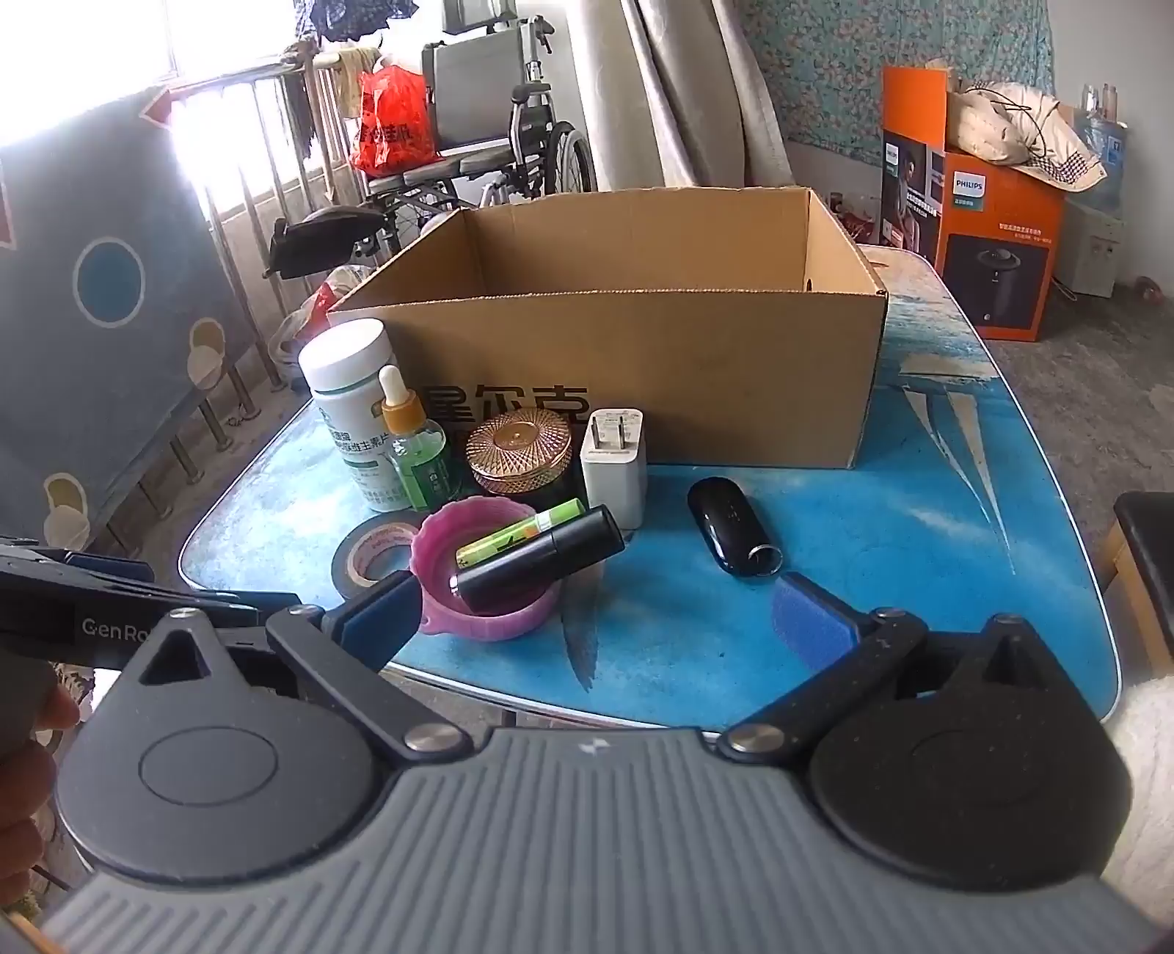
**Give your best guess for how wide the black cylinder at (499, 584) is. In centimetres, please. Answer in a sentence.**
For the black cylinder at (499, 584), the width is 2.2 cm.

**For my depth test, please say which of the tape roll and the black cylinder at (499, 584) is the farther object. Answer in a sentence.**
For the tape roll versus the black cylinder at (499, 584), the deeper object is the tape roll.

**How far from the camera would you say the cardboard box at (723, 312) is (centimetres)? Answer in a sentence.**
The distance between the lens and the cardboard box at (723, 312) is 25.4 cm.

